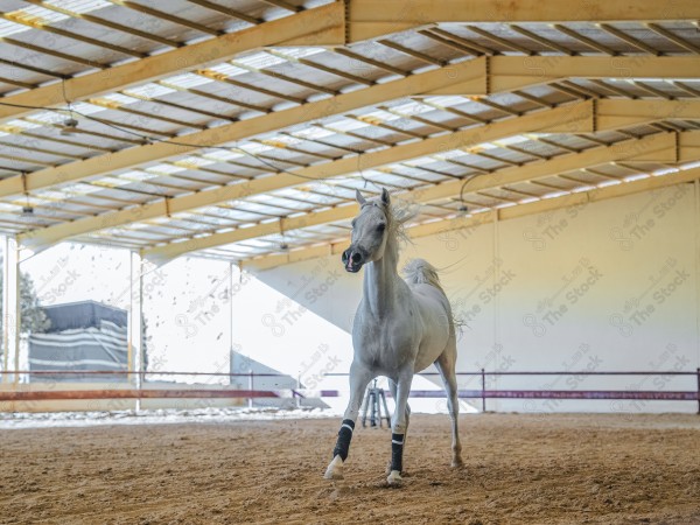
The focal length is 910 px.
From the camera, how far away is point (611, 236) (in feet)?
95.2

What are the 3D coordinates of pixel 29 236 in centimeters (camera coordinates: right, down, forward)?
(-1052, -86, 2989)

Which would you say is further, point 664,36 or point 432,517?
point 664,36

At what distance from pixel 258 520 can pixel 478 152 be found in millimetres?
20460

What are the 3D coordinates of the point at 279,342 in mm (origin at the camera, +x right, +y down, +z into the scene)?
(-2854, 3231, 36781)

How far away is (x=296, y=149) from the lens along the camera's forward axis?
23.4 meters

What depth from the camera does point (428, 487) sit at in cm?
757

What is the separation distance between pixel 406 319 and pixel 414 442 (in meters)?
5.97

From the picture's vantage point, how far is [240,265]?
125 ft

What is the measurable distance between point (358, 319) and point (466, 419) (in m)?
16.3

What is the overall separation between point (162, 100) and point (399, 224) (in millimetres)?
11575

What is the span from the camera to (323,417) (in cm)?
2592

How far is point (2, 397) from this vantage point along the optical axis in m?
19.8

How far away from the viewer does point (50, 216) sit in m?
28.5

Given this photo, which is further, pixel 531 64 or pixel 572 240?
pixel 572 240

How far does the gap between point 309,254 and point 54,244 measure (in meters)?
10.7

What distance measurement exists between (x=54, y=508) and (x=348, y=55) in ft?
40.7

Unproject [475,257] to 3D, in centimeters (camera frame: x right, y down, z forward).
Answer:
(439, -18, 3184)

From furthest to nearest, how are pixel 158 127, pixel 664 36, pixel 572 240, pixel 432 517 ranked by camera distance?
pixel 572 240
pixel 158 127
pixel 664 36
pixel 432 517

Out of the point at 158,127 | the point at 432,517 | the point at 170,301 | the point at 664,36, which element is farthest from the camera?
the point at 170,301

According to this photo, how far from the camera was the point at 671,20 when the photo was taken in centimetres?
1223

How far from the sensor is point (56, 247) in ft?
106

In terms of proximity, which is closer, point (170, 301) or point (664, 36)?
point (664, 36)
